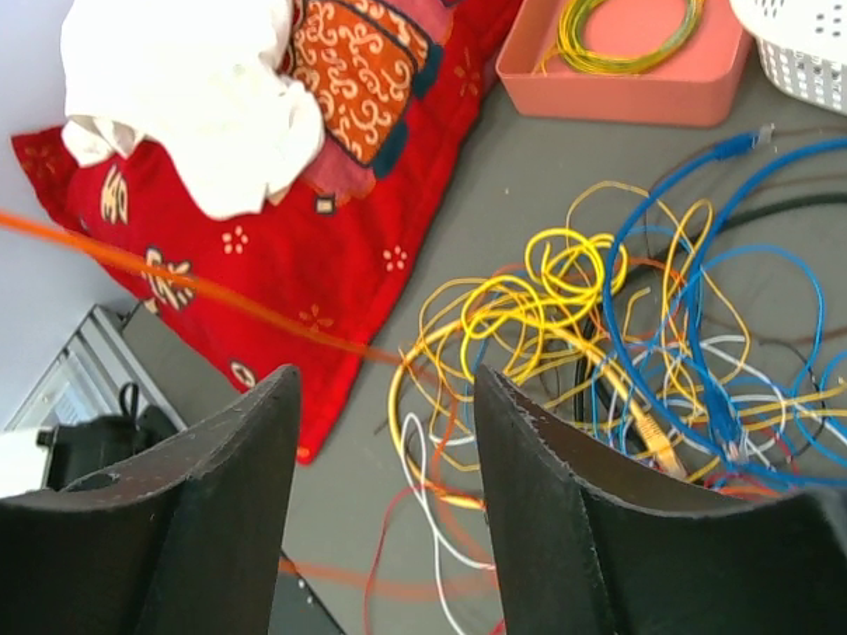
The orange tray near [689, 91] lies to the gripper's right.
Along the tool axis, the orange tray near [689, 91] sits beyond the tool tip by 294 millimeters.
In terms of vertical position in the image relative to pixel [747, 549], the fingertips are further up.
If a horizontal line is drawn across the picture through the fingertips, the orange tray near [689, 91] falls above it.
